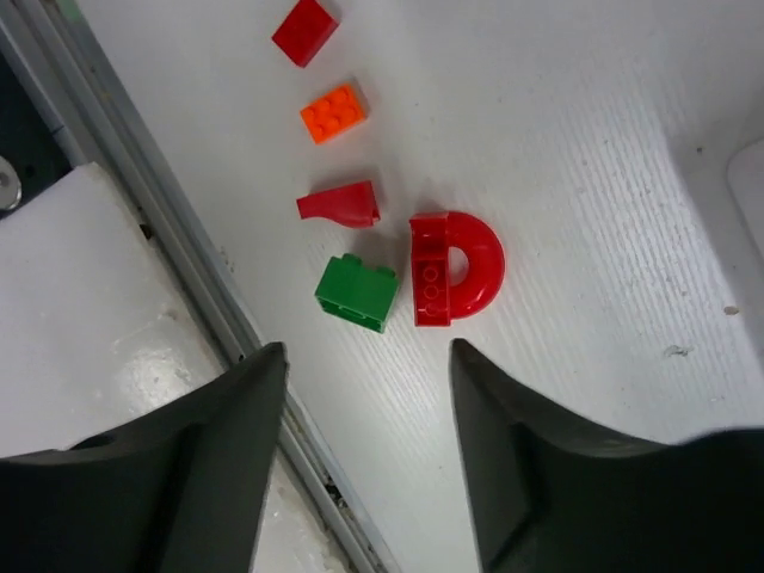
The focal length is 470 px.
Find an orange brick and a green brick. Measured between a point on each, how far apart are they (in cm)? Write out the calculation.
Orange brick: at (332, 114), depth ≈ 20.0 cm
Green brick: at (356, 294), depth ≈ 19.8 cm
Difference in the image plane ≈ 7.7 cm
Depth difference = 20.0 - 19.8 = 0.2 cm
Straight-line distance = √(difference in the image plane² + depth difference²) = √(7.7² + 0.2²) = 7.7 cm
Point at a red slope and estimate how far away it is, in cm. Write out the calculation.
Position in the image: (340, 205)
Edge pixels: (302, 219), (377, 201)
Size in the image = √((377 - 302)² + (219 - 201)²) = 77 px
Real size ≈ 3.4 cm
Distance from the camera = focal length × real size / size in the image = 470 × 3.4 / 77 = 20.8 cm
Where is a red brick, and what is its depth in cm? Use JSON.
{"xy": [305, 30], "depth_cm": 19.2}
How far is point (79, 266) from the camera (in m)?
0.26
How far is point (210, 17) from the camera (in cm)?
20.6
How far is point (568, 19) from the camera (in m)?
0.18
